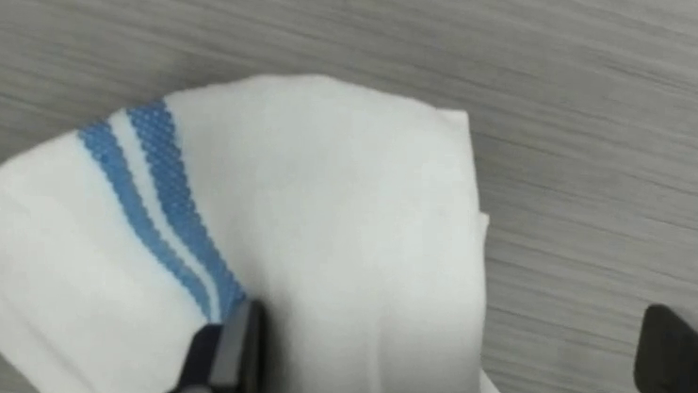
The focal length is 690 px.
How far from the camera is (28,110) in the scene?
18.7cm

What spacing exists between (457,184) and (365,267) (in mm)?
27

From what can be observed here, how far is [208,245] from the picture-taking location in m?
0.157

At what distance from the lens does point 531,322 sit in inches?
8.15

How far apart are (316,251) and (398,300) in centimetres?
2.1

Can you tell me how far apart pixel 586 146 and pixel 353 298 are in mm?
81

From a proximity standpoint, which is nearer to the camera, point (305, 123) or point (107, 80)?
point (305, 123)

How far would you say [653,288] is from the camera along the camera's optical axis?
0.665 ft

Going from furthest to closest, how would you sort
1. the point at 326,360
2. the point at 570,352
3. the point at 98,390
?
the point at 570,352, the point at 98,390, the point at 326,360

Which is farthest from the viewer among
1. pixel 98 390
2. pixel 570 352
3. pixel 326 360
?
pixel 570 352

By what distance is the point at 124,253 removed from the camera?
0.164m

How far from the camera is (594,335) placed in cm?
20.8

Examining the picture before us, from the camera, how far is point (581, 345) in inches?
8.23

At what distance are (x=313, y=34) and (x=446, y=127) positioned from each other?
0.050m

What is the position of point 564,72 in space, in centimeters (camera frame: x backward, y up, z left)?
(-18.3, 3.2, -5.5)

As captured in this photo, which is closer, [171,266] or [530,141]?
[171,266]

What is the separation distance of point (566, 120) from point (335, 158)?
71 millimetres

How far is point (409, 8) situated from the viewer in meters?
0.178

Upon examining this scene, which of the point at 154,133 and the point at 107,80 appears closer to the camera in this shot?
the point at 154,133

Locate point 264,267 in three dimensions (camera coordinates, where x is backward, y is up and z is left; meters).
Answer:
(-0.153, -0.016, 0.019)

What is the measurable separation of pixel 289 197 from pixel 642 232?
106 millimetres

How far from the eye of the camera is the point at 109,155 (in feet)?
0.504

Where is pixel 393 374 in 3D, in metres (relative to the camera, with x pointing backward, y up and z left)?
(-0.153, -0.040, -0.010)
